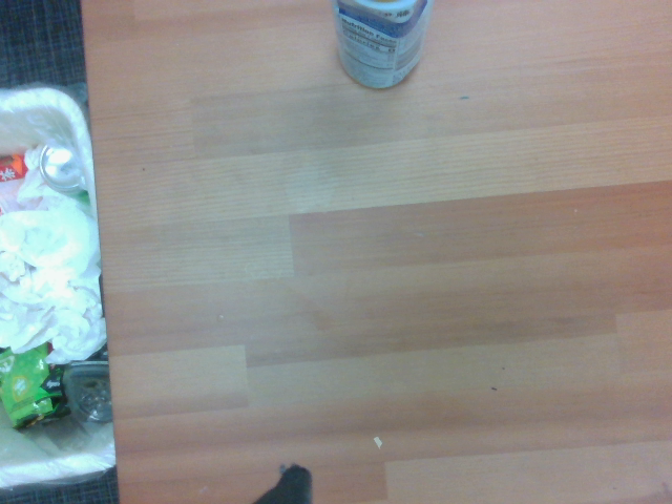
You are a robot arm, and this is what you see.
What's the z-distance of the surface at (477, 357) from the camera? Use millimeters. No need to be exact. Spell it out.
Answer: four hundred thirty-nine millimetres
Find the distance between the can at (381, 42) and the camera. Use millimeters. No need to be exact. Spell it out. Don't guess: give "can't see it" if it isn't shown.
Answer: three hundred fifty-five millimetres
